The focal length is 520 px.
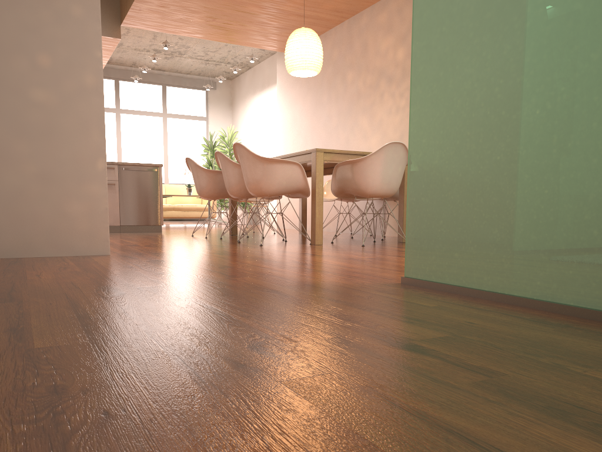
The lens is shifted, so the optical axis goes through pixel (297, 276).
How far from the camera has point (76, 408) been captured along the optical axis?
746 mm

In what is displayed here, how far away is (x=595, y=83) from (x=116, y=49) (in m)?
10.5

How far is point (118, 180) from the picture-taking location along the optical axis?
288 inches

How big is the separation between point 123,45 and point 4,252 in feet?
26.7

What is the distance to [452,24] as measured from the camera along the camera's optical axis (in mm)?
1774

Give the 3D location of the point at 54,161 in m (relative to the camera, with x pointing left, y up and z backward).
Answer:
(1.46, 0.69, -3.13)

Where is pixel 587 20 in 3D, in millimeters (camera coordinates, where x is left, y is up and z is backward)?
(-762, 672, -1363)

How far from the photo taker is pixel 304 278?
223cm

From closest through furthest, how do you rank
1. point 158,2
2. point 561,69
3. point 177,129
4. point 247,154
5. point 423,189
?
1. point 561,69
2. point 423,189
3. point 247,154
4. point 158,2
5. point 177,129

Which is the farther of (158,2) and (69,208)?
(158,2)

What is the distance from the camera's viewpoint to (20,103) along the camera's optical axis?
3.02 meters

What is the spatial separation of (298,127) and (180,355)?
7548mm

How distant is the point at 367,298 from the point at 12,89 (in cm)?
254

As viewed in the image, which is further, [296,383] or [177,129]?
[177,129]

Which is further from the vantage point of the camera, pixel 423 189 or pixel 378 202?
pixel 378 202

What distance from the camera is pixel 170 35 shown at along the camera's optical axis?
9281 mm

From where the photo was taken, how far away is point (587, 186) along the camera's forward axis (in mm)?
1386

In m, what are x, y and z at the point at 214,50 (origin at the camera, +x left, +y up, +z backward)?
(1.62, 4.41, -10.15)

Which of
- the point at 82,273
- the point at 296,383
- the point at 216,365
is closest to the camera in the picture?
the point at 296,383

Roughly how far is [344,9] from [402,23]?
0.97 m

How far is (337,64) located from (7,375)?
6.99 metres

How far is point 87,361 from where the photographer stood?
0.98m

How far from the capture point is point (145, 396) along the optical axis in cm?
79
